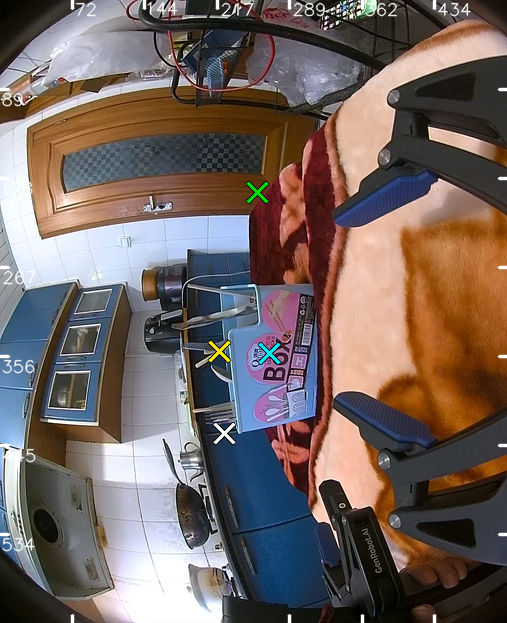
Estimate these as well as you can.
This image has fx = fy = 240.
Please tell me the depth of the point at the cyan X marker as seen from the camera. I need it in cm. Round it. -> approx. 28cm
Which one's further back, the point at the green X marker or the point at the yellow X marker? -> the point at the green X marker
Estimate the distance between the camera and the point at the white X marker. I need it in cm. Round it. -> approx. 77cm
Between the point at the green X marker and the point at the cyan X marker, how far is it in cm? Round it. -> approx. 135cm
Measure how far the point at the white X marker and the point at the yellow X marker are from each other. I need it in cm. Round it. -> approx. 63cm
